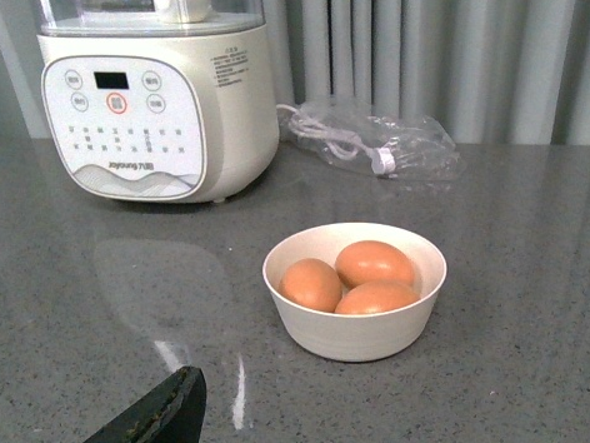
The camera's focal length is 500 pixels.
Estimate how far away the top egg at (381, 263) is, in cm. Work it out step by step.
Actual size ≈ 5.3 cm
Edge pixels: (335, 265), (410, 262)
Apparent size = sqrt((410 - 335)^2 + (265 - 262)^2) = 75 px
Distance = focal length * actual size / apparent size = 500 * 5.3 / 75 = 35.3 cm
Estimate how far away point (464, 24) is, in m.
0.65
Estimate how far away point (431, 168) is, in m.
0.59
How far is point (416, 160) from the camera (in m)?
0.58
